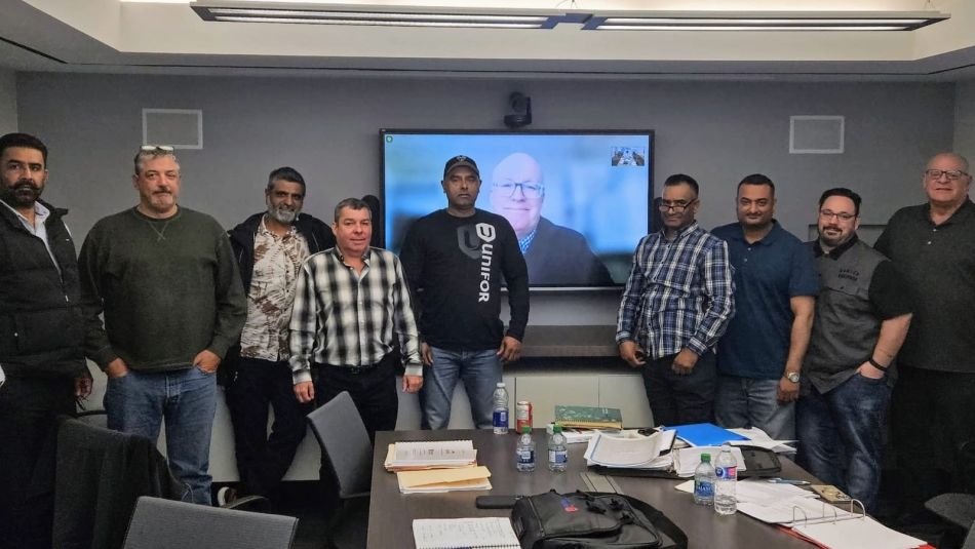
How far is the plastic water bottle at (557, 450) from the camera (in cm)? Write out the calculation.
Opposite edges: (557, 423), (557, 471)
Real span ≈ 15.5 cm
Apparent span = 471 − 423 = 48 px
Focal length ≈ 810 px
Depth = focal length × real span ÷ apparent span = 810 × 15.5 ÷ 48 = 261.6 cm
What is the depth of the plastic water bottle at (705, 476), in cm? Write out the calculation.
Opposite edges: (706, 452), (702, 505)
Real span ≈ 15.0 cm
Apparent span = √((706 − 702)² + (505 − 452)²) = 53 px
Depth = focal length × real span ÷ apparent span = 810 × 15.0 ÷ 53 = 229.2 cm
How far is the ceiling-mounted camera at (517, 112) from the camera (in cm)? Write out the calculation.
Opposite edges: (517, 91), (517, 128)
Real span ≈ 22.2 cm
Apparent span = 128 − 91 = 37 px
Depth = focal length × real span ÷ apparent span = 810 × 22.2 ÷ 37 = 486.0 cm
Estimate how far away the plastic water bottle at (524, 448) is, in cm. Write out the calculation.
Opposite edges: (525, 425), (525, 471)
Real span ≈ 14.9 cm
Apparent span = 471 − 425 = 46 px
Depth = focal length × real span ÷ apparent span = 810 × 14.9 ÷ 46 = 262.4 cm
